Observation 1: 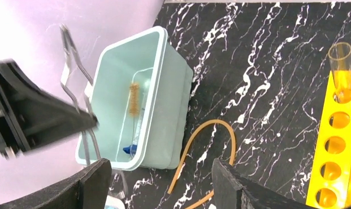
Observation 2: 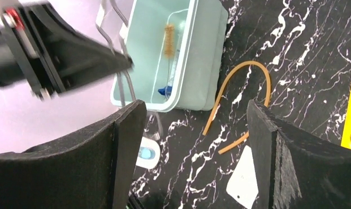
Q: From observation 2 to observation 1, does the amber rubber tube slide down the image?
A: yes
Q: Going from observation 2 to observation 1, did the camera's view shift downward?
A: no
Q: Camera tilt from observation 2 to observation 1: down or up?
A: up
